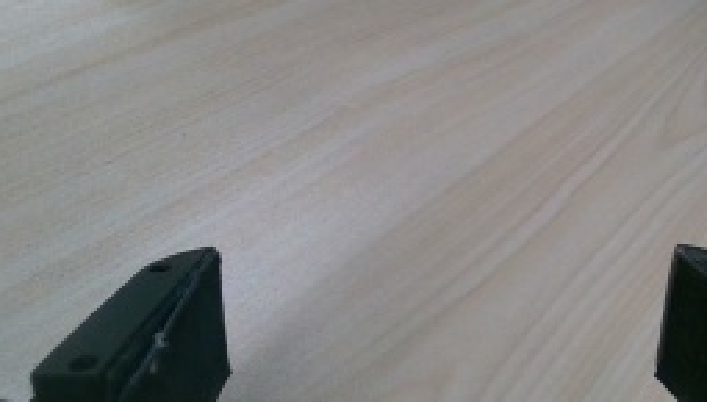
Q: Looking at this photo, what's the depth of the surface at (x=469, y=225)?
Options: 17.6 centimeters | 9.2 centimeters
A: 17.6 centimeters
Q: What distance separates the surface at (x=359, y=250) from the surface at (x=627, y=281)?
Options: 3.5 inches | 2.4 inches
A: 3.5 inches
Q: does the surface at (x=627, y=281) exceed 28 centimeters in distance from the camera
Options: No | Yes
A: No
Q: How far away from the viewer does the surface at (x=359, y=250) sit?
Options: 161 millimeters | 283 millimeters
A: 161 millimeters
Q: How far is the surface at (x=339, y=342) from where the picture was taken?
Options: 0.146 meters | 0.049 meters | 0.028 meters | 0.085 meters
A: 0.146 meters
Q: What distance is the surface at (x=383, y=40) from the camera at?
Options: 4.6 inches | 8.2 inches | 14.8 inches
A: 8.2 inches
